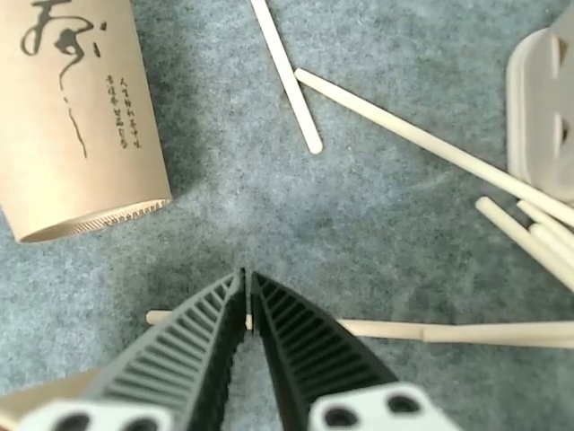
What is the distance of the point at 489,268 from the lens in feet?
0.46

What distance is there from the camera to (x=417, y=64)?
0.15 m

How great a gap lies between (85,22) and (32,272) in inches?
3.97

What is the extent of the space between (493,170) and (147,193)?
115 mm

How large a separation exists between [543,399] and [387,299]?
0.198 ft

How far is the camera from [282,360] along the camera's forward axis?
8.9cm

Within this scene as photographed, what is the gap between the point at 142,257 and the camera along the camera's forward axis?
0.518 ft

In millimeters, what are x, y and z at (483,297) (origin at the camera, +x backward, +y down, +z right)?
(-140, 28, 69)

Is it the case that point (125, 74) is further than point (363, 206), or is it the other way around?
point (363, 206)

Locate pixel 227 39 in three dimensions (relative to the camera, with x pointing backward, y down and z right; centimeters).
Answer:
(-15.9, -6.9, -2.3)

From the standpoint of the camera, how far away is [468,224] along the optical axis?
0.14 metres

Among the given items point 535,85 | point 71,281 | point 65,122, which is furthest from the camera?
point 71,281

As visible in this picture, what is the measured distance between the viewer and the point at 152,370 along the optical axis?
3.33 inches

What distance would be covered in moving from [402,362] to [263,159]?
0.09m

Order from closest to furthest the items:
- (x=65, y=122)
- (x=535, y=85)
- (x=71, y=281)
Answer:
(x=65, y=122)
(x=535, y=85)
(x=71, y=281)

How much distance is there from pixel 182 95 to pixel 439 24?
0.329 feet

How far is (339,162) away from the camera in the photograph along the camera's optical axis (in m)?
0.15

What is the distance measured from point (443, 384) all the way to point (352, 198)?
71mm

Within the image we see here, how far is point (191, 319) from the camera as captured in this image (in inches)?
3.99

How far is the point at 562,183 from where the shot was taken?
0.13 metres

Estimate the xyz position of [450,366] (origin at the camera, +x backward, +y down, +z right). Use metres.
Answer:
(-0.140, 0.052, 0.057)

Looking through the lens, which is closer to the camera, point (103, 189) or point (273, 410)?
point (103, 189)

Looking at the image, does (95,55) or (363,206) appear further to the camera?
(363,206)
